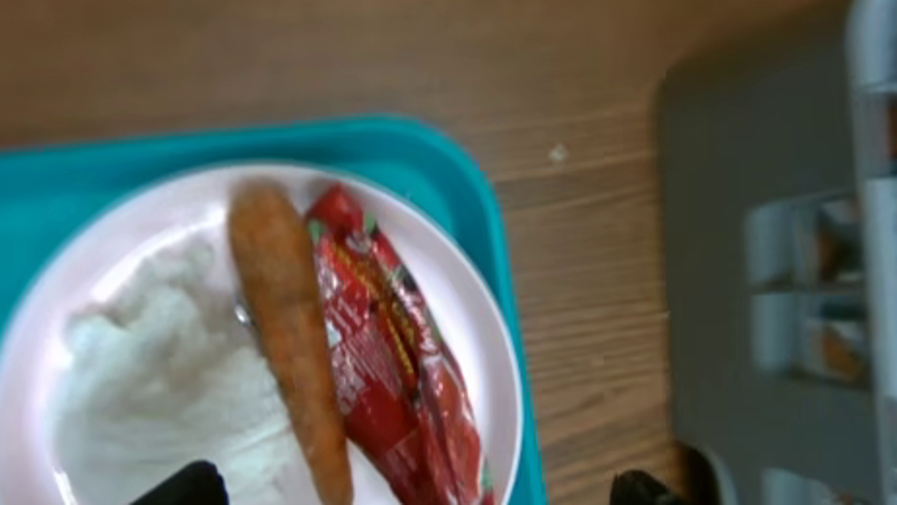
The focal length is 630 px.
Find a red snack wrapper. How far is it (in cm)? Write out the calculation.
Position in the image: (402, 395)
Endpoints: (339, 396), (454, 363)
Apparent size = √((454 − 339)² + (396 − 363)²) = 120 px
Real size ≈ 4.4 cm
Distance from the camera = focal length × real size / apparent size = 630 × 4.4 / 120 = 23.1 cm
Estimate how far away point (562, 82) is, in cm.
27.8
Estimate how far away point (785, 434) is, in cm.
22.0
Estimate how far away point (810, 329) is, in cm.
20.8
